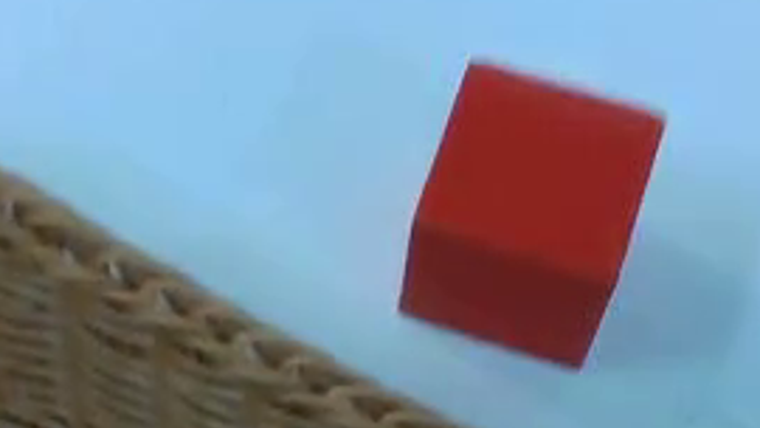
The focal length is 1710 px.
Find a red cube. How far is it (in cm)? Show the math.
Pixel: (541, 167)
Edges: (488, 338), (565, 87)
Size in pixels = sqrt((565 - 488)^2 + (338 - 87)^2) = 263 px
True size ≈ 6.3 cm
Distance = focal length * true size / size in pixels = 1710 * 6.3 / 263 = 41.0 cm
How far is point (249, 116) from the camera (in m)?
0.458
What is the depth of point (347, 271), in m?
0.443
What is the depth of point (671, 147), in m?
0.457
